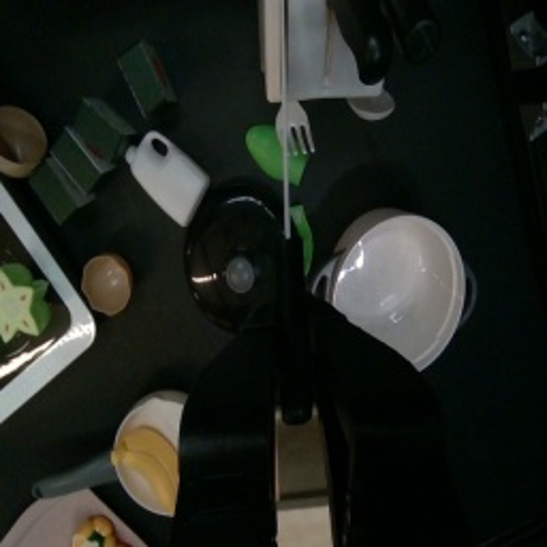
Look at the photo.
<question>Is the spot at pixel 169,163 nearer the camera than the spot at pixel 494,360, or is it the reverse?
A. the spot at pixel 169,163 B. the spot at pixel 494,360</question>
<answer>A</answer>
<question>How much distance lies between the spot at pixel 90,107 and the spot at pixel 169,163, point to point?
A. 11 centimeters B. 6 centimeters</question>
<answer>B</answer>
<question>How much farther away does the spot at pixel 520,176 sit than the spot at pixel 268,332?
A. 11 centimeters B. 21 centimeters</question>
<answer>B</answer>
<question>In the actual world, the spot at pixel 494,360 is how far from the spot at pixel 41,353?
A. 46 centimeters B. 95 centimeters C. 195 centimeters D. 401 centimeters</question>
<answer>A</answer>
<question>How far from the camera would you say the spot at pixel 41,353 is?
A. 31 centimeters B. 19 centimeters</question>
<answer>A</answer>
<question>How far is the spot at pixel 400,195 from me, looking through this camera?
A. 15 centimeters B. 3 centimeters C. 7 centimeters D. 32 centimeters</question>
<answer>D</answer>
